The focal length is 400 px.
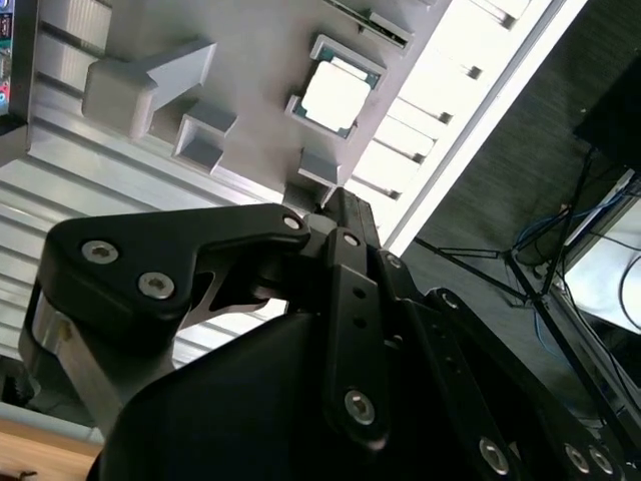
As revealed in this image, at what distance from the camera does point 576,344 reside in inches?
43.35

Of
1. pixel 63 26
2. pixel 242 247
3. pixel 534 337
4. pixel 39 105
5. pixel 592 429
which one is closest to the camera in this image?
pixel 242 247

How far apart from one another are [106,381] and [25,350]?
0.114ft

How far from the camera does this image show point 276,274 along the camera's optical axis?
108mm

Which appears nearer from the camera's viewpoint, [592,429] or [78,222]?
[78,222]

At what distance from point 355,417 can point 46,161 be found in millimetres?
404

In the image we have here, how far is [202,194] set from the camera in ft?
1.227

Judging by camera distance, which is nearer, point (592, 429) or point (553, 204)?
point (553, 204)

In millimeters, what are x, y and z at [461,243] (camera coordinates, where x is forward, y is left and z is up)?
(1383, -496, -15)

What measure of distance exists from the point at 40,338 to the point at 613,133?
134.3 centimetres

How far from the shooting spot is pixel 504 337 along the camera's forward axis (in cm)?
159.6

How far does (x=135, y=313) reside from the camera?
67mm

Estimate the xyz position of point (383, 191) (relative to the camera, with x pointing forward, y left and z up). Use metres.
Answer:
(0.368, -0.059, 0.043)

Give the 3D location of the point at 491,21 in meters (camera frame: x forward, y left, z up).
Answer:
(0.290, -0.127, 0.160)

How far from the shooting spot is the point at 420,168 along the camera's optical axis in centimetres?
35.3

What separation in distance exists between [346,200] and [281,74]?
0.194 m

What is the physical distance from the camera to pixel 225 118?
317 mm

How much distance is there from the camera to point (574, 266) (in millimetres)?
1242

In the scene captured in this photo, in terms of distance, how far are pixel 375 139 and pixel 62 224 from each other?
0.965 ft

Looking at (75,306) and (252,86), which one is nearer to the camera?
(75,306)

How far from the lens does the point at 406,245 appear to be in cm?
39.5

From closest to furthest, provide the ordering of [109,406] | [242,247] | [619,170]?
[109,406], [242,247], [619,170]

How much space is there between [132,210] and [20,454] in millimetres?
788
